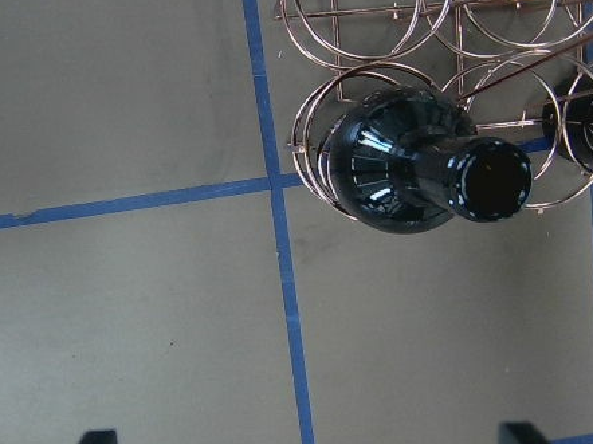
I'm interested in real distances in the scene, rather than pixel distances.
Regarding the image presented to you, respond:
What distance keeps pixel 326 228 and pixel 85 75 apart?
0.668 feet

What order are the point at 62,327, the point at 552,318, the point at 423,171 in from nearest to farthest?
the point at 423,171 < the point at 62,327 < the point at 552,318

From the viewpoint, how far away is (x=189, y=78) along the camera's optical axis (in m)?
0.431

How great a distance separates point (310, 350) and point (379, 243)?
0.316 feet

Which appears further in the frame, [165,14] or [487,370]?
[487,370]

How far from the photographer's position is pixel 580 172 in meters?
0.466

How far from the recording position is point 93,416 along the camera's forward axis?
0.465 m

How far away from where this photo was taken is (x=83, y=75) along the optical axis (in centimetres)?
42.4

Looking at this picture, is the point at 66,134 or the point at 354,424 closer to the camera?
the point at 66,134

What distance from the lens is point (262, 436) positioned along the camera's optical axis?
1.577ft

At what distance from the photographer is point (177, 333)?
461 millimetres

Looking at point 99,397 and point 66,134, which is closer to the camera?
point 66,134

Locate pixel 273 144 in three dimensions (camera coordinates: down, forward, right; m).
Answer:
(-0.056, 0.444, -0.017)

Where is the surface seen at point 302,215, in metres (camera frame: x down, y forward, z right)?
(-0.005, 0.455, 0.004)

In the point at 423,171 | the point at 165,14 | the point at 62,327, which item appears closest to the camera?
the point at 423,171

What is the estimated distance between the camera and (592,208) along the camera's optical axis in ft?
1.556

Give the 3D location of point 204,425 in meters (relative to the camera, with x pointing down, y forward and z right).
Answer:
(0.156, 0.475, -0.070)

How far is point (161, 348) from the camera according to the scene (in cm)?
46.2

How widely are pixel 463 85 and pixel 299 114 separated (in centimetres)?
13.5

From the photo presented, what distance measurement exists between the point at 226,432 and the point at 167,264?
0.139 m

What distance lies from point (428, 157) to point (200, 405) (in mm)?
312

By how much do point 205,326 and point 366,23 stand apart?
0.817 ft

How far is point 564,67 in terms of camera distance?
17.85 inches
